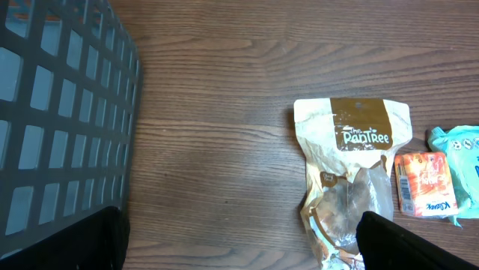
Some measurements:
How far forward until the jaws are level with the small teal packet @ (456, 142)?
Estimated 19.3 cm.
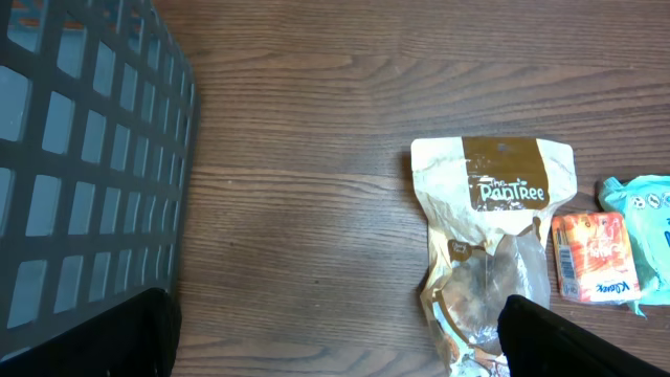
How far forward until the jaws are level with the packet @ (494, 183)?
Estimated 17.7 cm.
